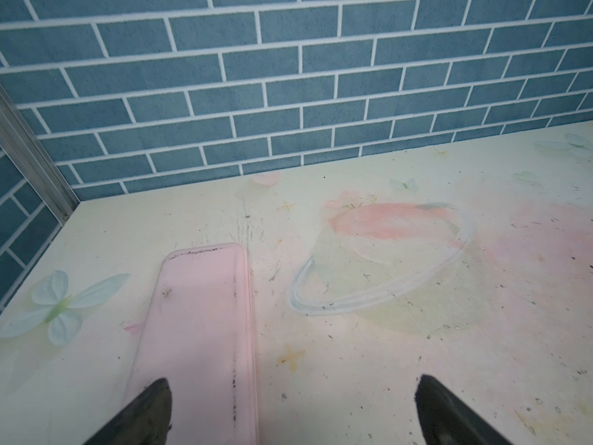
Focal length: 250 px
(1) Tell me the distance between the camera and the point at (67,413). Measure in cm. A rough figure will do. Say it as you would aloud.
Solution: Eighteen centimetres.
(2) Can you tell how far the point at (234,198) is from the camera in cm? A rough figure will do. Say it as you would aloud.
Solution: Forty-one centimetres.
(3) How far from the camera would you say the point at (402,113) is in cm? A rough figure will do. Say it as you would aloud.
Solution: Fifty-two centimetres.
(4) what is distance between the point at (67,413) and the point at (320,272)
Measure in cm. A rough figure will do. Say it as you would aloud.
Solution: Twenty-five centimetres.
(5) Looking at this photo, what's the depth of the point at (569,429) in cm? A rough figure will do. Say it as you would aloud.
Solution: Sixteen centimetres.
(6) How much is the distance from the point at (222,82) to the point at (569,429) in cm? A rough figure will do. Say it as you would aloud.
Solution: Fifty-two centimetres.
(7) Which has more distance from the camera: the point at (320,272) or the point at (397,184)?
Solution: The point at (397,184).
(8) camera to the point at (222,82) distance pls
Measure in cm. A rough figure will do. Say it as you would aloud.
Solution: Forty-two centimetres.
